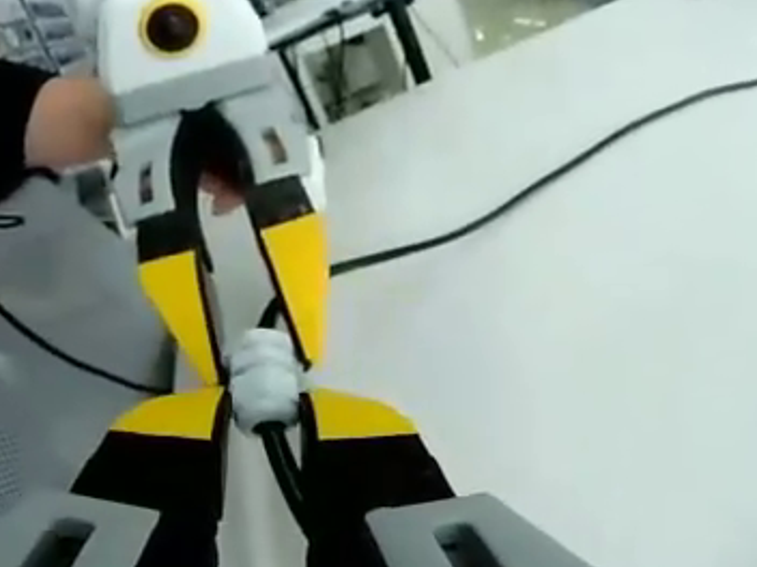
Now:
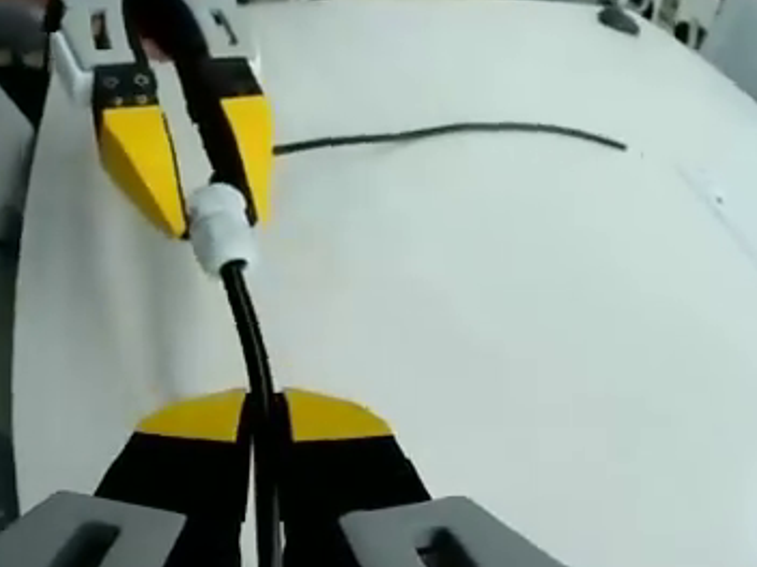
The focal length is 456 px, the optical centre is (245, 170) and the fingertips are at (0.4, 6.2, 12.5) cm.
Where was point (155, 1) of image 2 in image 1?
[212, 137]
